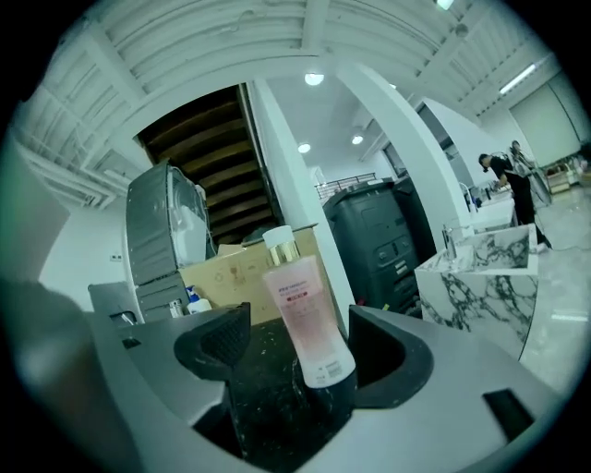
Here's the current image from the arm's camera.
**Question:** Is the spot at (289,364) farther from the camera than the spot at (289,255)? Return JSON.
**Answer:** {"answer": true}

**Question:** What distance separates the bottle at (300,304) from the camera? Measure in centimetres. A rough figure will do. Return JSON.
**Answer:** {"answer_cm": 15}

